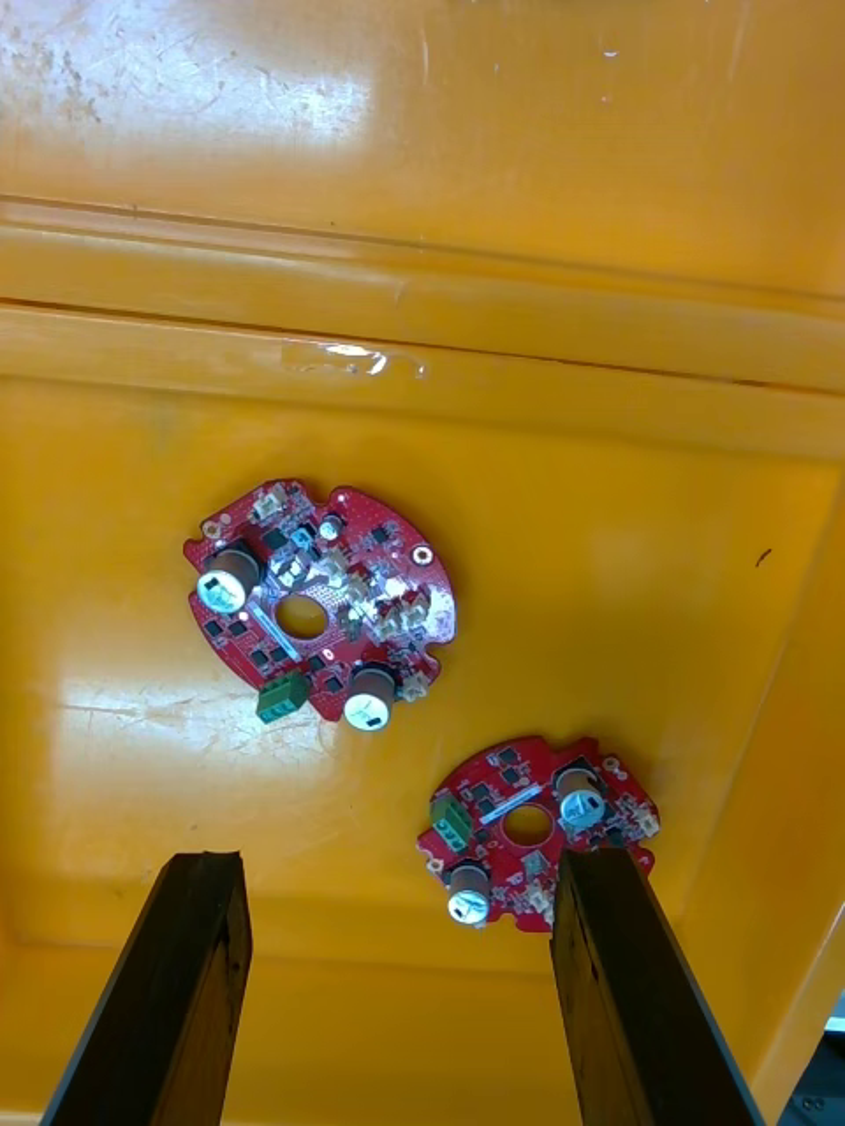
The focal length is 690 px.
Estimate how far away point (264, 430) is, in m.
0.219
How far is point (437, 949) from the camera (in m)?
0.312
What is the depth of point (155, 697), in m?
0.259
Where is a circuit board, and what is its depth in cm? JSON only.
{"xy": [488, 787], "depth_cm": 27.0}
